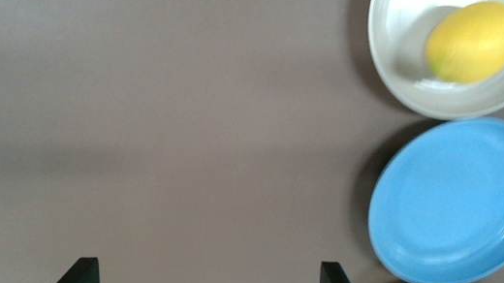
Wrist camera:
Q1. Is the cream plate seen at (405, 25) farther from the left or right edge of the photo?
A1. left

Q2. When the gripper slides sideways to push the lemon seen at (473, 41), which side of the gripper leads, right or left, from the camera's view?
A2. right

